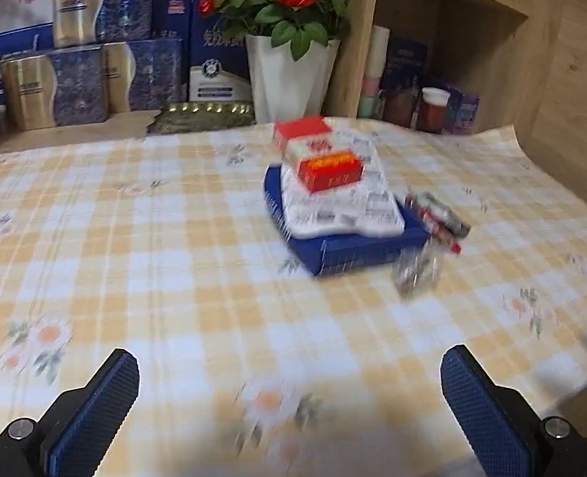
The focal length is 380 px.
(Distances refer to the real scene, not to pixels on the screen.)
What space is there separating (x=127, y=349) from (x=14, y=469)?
0.675 ft

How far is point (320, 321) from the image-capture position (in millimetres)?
289

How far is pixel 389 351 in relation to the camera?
0.890 feet

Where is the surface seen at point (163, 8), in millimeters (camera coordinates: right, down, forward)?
(-283, -505, 676)

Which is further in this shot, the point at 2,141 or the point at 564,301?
the point at 2,141

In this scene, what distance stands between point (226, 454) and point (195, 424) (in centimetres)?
2.8

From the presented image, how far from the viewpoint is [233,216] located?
397mm

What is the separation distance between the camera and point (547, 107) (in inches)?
29.51

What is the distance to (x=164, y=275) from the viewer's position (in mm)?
308

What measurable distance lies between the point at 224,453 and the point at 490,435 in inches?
6.51

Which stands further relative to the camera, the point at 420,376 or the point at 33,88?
the point at 33,88

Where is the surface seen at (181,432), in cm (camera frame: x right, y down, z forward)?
(-6.7, 11.7, 19.8)

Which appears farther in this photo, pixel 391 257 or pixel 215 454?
pixel 391 257

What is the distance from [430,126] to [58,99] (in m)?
0.819

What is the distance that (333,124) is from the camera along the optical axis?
669mm

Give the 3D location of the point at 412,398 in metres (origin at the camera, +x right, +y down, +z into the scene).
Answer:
(0.083, 0.111, 0.237)

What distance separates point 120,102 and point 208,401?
2.401 ft

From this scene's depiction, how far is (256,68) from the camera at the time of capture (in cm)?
63.7

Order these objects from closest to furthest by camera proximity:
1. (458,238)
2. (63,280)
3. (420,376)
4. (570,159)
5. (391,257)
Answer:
(420,376) < (63,280) < (391,257) < (458,238) < (570,159)

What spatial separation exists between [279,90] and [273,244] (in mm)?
391

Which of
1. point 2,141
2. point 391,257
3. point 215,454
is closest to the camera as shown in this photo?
point 215,454

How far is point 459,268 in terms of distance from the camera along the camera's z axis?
36.9 cm

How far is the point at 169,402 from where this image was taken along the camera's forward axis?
0.213 m
